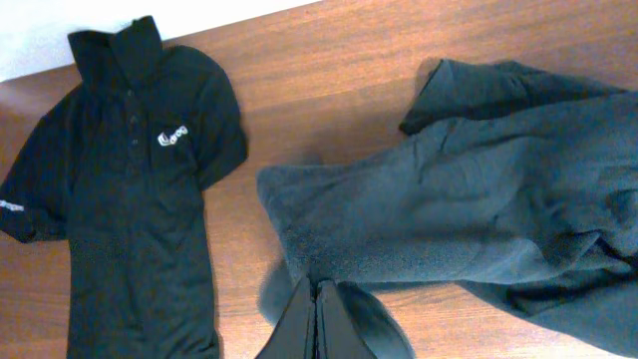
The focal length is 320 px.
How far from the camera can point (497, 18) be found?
0.413 meters

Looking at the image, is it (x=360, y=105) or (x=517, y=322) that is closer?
(x=517, y=322)

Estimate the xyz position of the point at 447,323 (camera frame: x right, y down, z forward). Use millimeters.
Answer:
(142, 159, 358)

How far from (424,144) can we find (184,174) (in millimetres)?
306

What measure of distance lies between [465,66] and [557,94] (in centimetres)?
10.6

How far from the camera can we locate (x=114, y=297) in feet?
1.396

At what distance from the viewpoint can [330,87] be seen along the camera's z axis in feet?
1.435

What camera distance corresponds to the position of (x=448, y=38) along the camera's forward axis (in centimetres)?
42.0

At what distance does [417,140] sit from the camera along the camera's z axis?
373mm

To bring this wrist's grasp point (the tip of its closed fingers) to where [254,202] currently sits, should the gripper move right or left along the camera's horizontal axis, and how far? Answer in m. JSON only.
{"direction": "left", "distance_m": 0.084}

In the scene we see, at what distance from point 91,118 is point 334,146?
375 mm

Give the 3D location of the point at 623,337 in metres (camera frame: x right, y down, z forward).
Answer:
(0.281, 0.145, 0.297)

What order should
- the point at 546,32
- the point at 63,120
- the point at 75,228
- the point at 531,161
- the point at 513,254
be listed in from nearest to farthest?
the point at 513,254
the point at 531,161
the point at 546,32
the point at 75,228
the point at 63,120

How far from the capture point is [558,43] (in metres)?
0.393

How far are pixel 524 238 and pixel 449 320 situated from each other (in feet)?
0.396

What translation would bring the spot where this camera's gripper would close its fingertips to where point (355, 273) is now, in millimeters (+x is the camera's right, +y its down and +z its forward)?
(39, 66, 251)

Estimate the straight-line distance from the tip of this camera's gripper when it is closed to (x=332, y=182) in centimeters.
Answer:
28.6

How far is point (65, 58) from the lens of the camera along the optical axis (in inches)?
20.49

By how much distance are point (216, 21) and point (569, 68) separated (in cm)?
47.6

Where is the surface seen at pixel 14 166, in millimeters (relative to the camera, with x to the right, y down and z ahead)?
(-473, -22, 496)

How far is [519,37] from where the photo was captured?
403 mm

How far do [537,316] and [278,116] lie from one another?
37.4cm

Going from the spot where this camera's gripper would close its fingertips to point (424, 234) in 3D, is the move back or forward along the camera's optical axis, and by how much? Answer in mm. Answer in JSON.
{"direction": "forward", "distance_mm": 251}

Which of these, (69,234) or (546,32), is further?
(69,234)

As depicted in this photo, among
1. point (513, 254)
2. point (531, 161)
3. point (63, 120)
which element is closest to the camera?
point (513, 254)

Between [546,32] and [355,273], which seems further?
[546,32]

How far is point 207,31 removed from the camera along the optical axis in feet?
1.618
